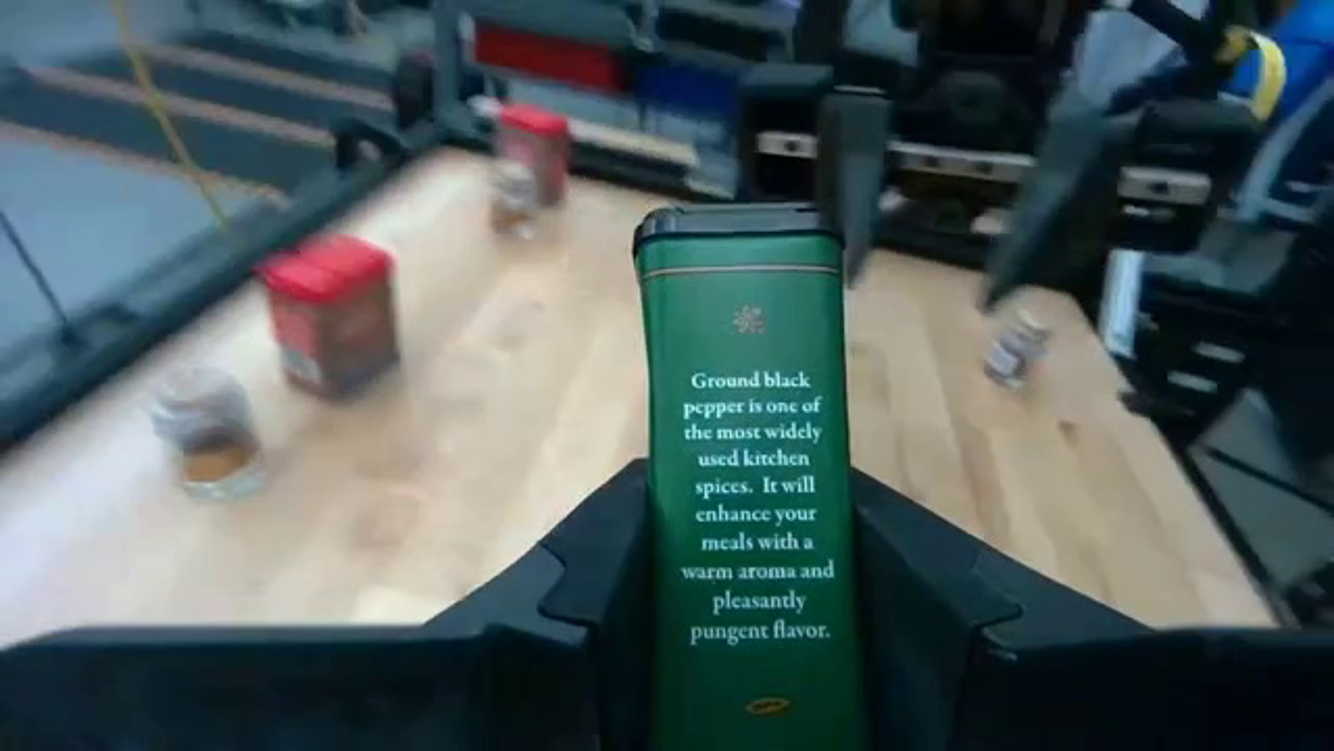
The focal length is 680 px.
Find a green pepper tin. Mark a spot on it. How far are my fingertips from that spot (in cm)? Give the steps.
Where the fingertips would meet: pixel (735, 500), depth ~ 11.0 cm
Green pepper tin: pixel (745, 480), depth ~ 8.6 cm
Forward = object depth - fingertip depth = 8.6 - 11.0 = -2.4 cm
Right of the fingertips ~ -0.1 cm
Down from the fingertips ~ -0.7 cm
Distance = sqrt(forward**2 + right**2 + down**2) = sqrt((-2.4)**2 + (-0.1)**2 + (-0.7)**2) = 2.5 cm
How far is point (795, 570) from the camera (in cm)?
8.3
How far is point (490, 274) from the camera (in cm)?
56.5
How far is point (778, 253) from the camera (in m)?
0.093
